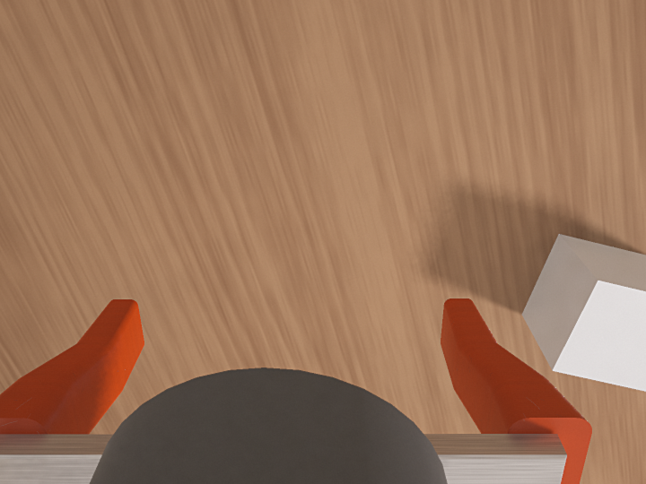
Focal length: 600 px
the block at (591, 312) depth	26.5 centimeters.
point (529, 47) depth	26.6 centimeters.
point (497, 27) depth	26.2 centimeters.
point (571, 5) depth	25.8 centimeters.
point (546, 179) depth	29.2 centimeters.
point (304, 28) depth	26.4 centimeters.
